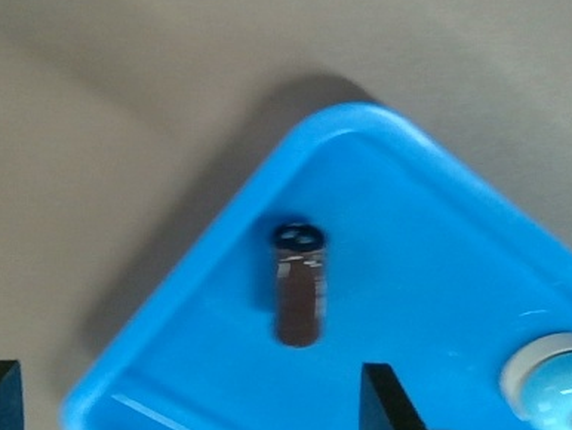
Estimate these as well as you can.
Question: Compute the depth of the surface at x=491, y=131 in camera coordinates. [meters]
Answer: 0.301 m

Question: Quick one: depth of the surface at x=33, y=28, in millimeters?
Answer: 248 mm

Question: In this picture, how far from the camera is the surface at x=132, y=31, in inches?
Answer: 10.0 in

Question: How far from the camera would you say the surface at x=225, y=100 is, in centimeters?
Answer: 27.6 cm

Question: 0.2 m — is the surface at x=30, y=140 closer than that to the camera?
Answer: no

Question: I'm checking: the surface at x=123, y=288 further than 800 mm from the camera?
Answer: no

